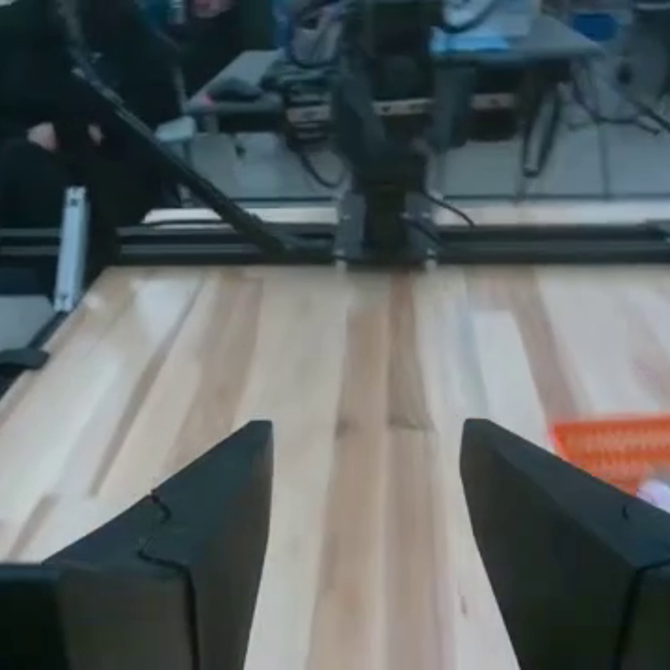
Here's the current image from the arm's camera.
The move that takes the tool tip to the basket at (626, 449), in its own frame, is two hundred ten millimetres to the right, one hundred sixty-six millimetres down and two hundred seventy-two millimetres forward.
